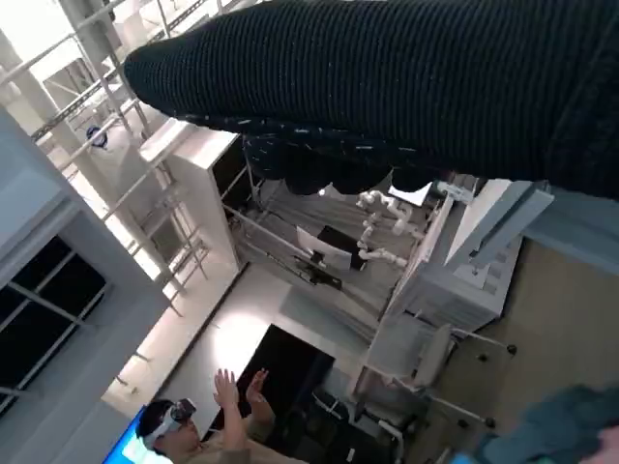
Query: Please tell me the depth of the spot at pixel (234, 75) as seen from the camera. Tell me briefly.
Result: The distance from the camera to the spot at pixel (234, 75) is 75 mm.
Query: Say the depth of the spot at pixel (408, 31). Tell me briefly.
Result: The camera sees the spot at pixel (408, 31) at a depth of 63 mm.
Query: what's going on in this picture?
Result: a tilted view of a lab-like room with a dark ribbed glove-like shape across the top, white robot arms and an office chair in the middle, and someone in a headset holding their hands up at the bottom.
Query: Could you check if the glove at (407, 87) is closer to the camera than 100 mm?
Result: yes
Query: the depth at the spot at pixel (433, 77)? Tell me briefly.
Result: The camera sees the spot at pixel (433, 77) at a depth of 62 mm.
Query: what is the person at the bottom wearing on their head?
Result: a white headset
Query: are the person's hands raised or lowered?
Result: raised
